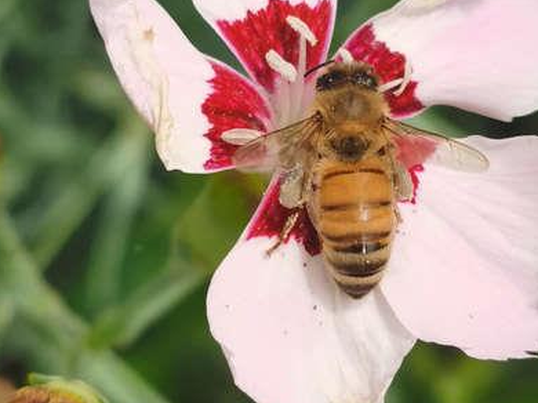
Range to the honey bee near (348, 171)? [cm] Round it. 12
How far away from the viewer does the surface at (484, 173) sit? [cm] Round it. 13
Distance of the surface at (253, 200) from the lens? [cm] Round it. 12
